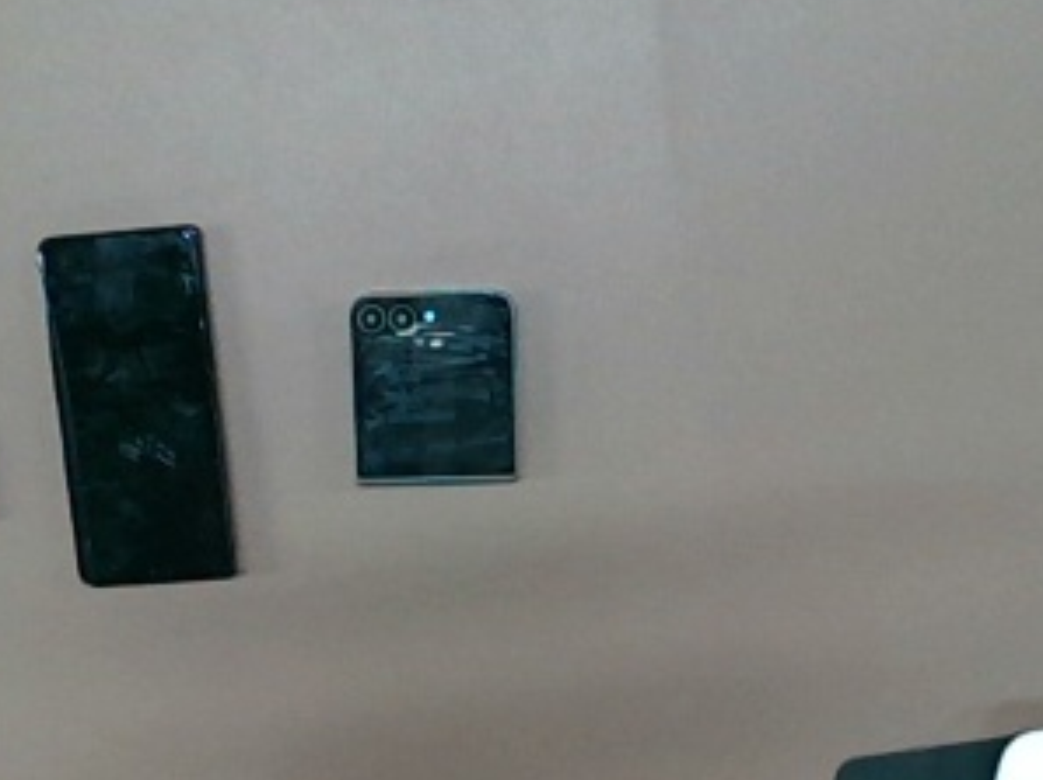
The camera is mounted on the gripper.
**From the middle of the image, which direction, left or right, should a sideways sweep go so that it meets the long slim black slab at 141,403 on its way to the border?**
Left.

**If the long slim black slab at 141,403 were pushed directly away from the centre of the photo, which way would it move in the image, left or right?**
Left.

